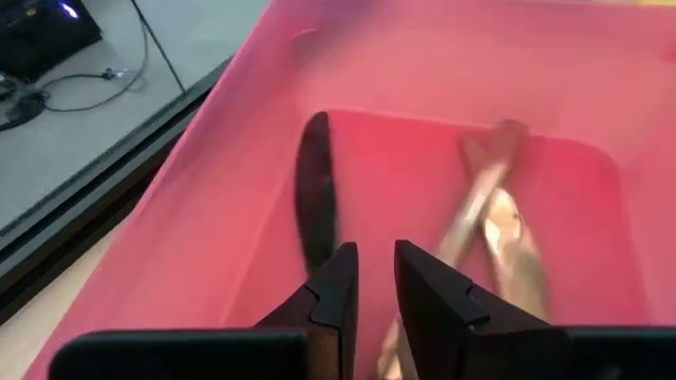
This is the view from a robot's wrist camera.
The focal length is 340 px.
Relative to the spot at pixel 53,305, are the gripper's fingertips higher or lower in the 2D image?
In the 2D image, the gripper's fingertips appear higher than the spot at pixel 53,305.
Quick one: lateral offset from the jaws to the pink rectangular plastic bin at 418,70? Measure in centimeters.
3.1cm right or so.
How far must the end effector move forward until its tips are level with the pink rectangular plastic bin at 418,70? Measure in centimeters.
The pink rectangular plastic bin at 418,70: 9.8cm.
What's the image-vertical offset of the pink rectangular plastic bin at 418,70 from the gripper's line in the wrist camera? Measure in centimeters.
About 5.5cm up.
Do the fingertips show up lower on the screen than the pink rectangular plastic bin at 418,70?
Yes.
